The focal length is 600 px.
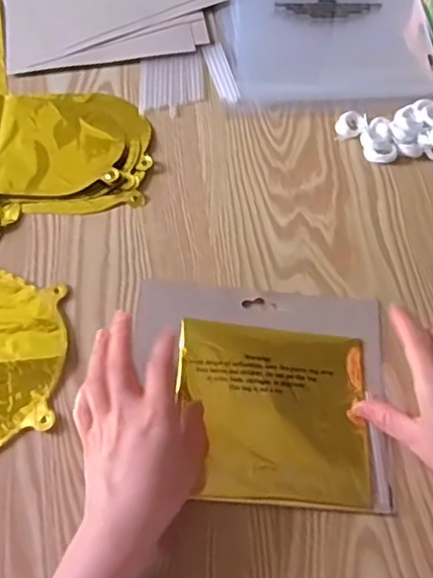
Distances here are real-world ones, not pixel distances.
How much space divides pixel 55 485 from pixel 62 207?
24.0cm

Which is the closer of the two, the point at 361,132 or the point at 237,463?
the point at 237,463

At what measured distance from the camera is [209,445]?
43.8 cm

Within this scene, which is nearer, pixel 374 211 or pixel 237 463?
pixel 237 463

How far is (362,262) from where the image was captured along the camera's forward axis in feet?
1.675

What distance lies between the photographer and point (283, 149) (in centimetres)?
56.9

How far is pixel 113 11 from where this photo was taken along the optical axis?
65.3 cm

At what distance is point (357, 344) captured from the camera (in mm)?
474

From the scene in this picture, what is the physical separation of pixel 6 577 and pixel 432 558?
0.928 feet

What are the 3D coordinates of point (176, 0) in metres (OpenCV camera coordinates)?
(-0.043, -0.319, 0.661)

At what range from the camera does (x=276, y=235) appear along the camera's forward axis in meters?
0.525

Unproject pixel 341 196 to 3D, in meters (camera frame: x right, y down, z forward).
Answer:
(0.113, -0.084, 0.541)

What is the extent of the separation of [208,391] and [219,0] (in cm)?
45.1

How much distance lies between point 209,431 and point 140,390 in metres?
0.068

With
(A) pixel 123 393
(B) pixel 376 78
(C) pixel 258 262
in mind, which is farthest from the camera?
(B) pixel 376 78

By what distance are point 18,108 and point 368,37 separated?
1.217ft

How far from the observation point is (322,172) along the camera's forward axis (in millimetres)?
555

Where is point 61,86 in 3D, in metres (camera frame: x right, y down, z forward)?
(-0.156, -0.205, 0.611)

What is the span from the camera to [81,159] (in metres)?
0.558

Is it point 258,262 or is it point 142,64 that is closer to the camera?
point 258,262

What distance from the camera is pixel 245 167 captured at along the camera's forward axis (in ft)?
1.837

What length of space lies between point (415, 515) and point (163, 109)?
0.420 metres

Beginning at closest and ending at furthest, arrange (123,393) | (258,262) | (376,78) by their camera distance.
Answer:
(123,393) → (258,262) → (376,78)
